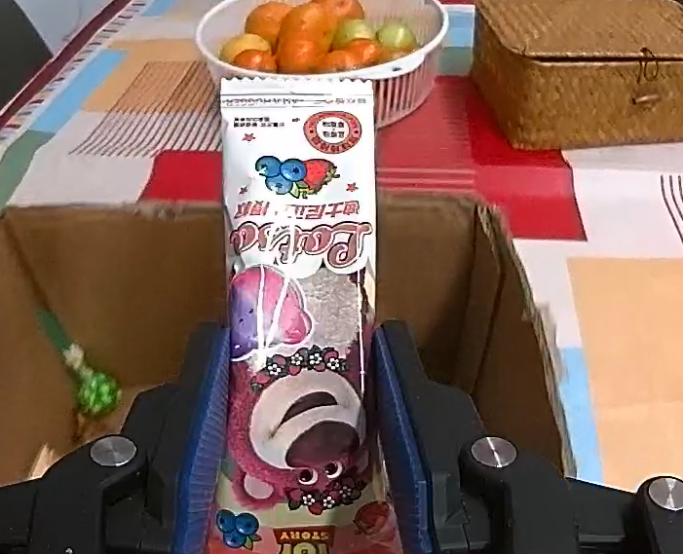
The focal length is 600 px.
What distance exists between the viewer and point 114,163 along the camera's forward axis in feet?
1.75

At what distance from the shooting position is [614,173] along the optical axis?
49.1 cm

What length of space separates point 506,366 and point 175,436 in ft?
0.58

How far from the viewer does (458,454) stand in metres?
0.09

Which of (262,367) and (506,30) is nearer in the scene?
(262,367)

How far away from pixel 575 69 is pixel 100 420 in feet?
1.47

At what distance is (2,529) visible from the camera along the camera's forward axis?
0.06 metres

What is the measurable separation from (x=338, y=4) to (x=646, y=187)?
384 mm

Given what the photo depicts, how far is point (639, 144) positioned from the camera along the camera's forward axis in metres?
0.52

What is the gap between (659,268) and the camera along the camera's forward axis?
415mm

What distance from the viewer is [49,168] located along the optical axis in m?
0.53

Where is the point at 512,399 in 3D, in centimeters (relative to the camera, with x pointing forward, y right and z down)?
(22.7, 6.7, 5.0)

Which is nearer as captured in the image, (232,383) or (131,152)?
(232,383)

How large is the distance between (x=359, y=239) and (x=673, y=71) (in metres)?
0.49

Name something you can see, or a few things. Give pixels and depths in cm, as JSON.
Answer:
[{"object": "small green wrapped sweet", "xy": [94, 388], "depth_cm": 33.0}, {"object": "open brown cardboard box", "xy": [163, 277], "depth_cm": 28.2}, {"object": "tall pink-and-white cartoon-bear snack packet", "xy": [298, 335], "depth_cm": 11.8}]

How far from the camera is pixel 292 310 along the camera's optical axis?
0.12 m

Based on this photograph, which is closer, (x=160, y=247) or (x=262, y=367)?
(x=262, y=367)

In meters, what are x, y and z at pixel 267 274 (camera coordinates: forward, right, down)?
(0.123, -0.015, 0.000)
